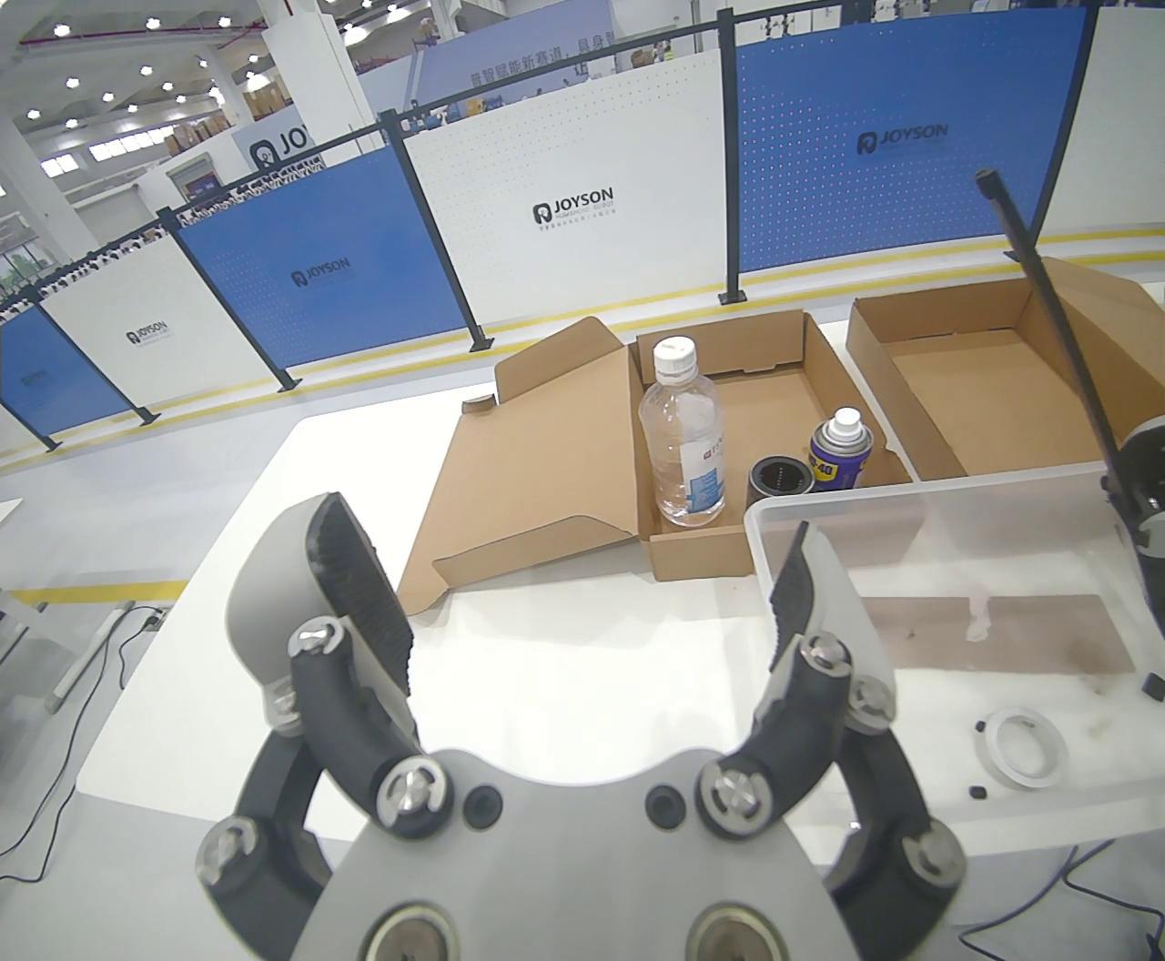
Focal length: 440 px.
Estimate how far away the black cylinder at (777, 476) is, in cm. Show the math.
Real size ≈ 5.3 cm
Endpoints: (748, 483), (810, 469)
Size in the image = √((810 - 748)² + (483 - 469)²) = 64 px
Depth = focal length × real size / size in the image = 440 × 5.3 / 64 = 36.4 cm
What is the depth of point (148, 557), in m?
2.095
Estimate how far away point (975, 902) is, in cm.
21.4
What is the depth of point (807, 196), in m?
2.007
